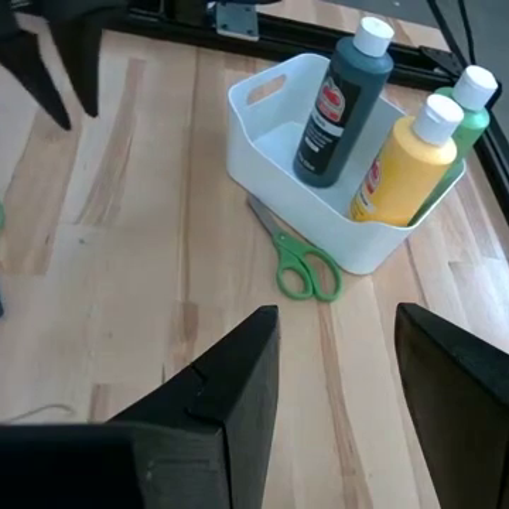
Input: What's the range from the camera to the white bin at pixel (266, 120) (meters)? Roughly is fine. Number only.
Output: 0.47
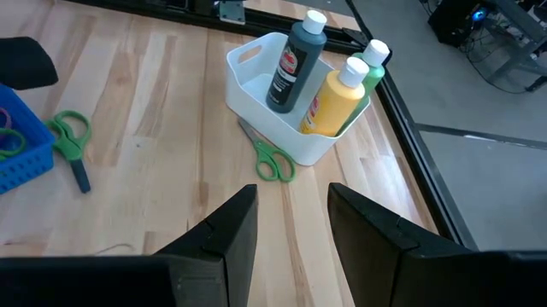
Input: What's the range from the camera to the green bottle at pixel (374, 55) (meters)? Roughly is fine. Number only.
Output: 0.34
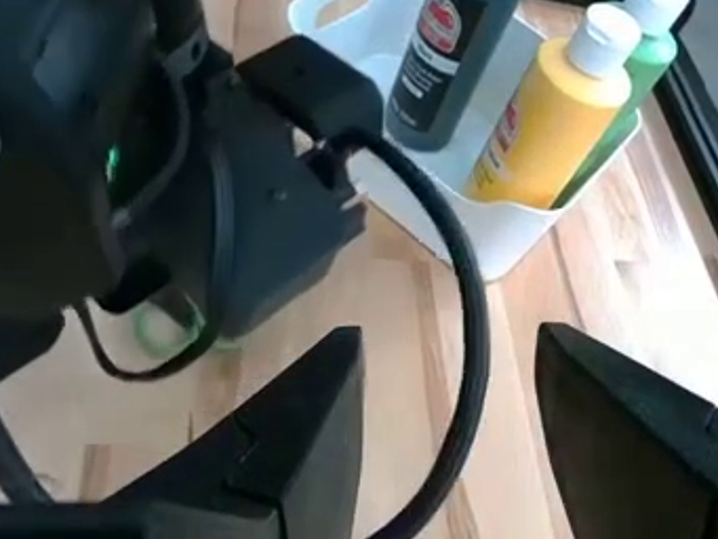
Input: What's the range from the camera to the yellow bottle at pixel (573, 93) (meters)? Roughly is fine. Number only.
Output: 0.31
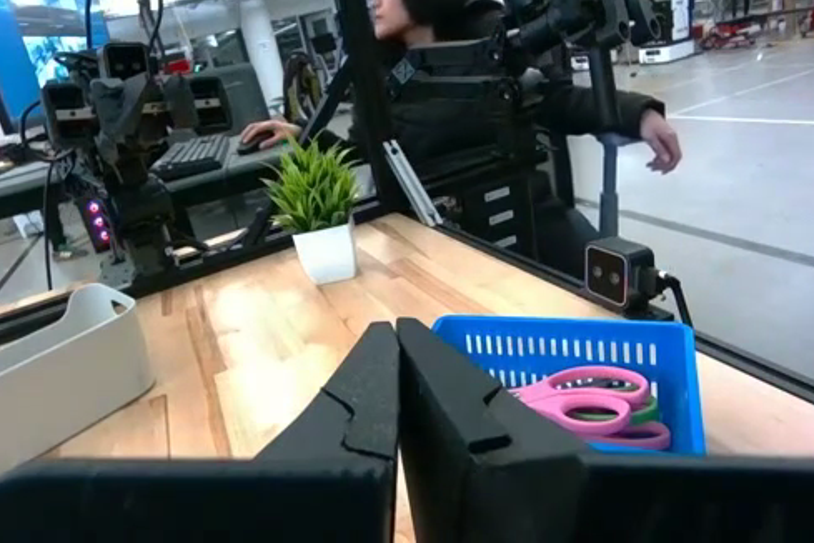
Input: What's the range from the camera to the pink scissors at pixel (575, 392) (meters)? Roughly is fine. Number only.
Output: 0.30
